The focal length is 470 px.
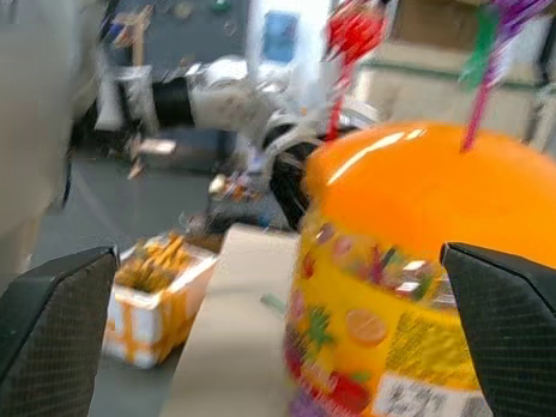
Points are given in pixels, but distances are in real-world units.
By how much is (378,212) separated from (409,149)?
37 mm

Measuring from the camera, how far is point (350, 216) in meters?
0.21

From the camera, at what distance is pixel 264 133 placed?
1.466 ft

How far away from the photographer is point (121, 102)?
415 millimetres

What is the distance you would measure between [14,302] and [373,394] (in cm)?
18.4

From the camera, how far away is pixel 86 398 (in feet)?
0.26

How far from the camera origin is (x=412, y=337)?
0.20 m

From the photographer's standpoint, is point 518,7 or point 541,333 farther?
point 518,7

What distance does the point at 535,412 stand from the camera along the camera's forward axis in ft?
0.23

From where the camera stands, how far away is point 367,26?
24.2cm

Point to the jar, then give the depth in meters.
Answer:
(430, 308), 0.194 meters

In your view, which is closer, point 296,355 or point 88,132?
point 296,355

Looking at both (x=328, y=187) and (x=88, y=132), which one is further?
(x=88, y=132)

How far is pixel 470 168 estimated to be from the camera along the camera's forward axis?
0.659ft

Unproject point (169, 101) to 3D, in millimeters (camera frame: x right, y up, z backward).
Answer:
(-99, 97, -433)

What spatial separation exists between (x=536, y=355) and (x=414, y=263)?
0.12 meters

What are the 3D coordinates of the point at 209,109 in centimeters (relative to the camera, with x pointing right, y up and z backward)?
(-6.4, 9.1, -44.1)

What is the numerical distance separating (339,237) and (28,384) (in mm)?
166
